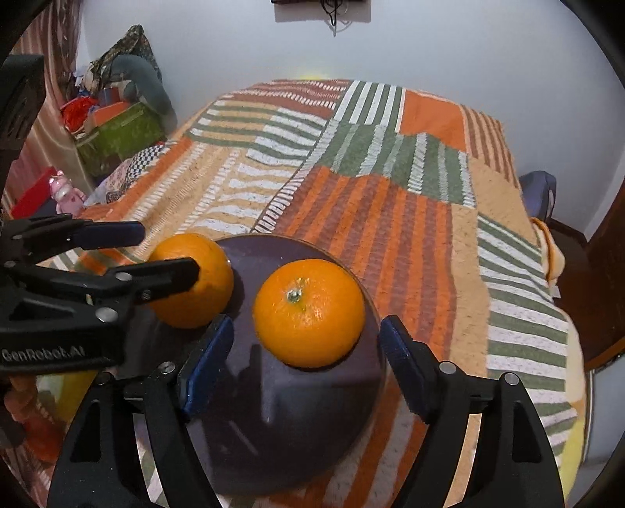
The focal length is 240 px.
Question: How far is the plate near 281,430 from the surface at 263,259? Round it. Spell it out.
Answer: twelve centimetres

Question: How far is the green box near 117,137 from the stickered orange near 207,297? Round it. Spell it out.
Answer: one hundred thirty-nine centimetres

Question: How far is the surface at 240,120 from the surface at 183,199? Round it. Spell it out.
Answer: fifteen centimetres

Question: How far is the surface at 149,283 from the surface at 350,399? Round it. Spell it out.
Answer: twelve centimetres

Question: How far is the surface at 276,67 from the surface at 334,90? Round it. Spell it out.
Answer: eighty-two centimetres

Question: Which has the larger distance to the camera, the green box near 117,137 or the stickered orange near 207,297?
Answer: the green box

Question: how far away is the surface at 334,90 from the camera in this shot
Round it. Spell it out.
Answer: thirty-five centimetres

